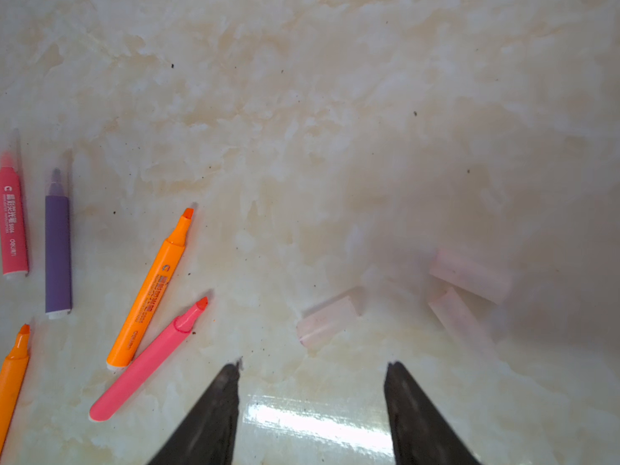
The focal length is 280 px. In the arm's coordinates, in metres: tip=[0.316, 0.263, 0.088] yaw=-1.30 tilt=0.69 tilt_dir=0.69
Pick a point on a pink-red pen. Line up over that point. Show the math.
Pink-red pen: at (12, 228)
Going straight down, the gripper lands at: (350, 329)
Error right in the picture ~ -0.310 m
Error up in the picture ~ 0.069 m
Picture right, in the arm's axes = (cos(yaw), sin(yaw)) = (cos(-1.30), sin(-1.30)) = (0.267, -0.964)
Picture up, in the arm's axes = (-sin(yaw), cos(yaw)) = (0.964, 0.267)
Move = error right * picture right + error up * picture up = -0.310 * (0.267, -0.964) + 0.069 * (0.964, 0.267) = (-0.016, 0.317) m
Goal = tip + move = (0.316, 0.263) + (-0.016, 0.317) = (0.300, 0.580) m
Length of the move = sqrt((-0.016)**2 + 0.317**2) = 0.317 m
Lined up to begin with (within 0.02 m)? 0.317 >= 0.02, so no
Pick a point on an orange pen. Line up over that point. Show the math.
Orange pen: at (148, 288)
Going straight down, the gripper lands at: (350, 329)
Error right in the picture ~ -0.141 m
Error up in the picture ~ 0.020 m
Picture right, in the arm's axes = (cos(yaw), sin(yaw)) = (cos(-1.30), sin(-1.30)) = (0.267, -0.964)
Picture up, in the arm's axes = (-sin(yaw), cos(yaw)) = (0.964, 0.267)
Move = error right * picture right + error up * picture up = -0.141 * (0.267, -0.964) + 0.020 * (0.964, 0.267) = (-0.018, 0.141) m
Goal = tip + move = (0.316, 0.263) + (-0.018, 0.141) = (0.298, 0.404) m
Length of the move = sqrt((-0.018)**2 + 0.141**2) = 0.142 m
Lined up to begin with (within 0.02 m)? 0.142 >= 0.02, so no
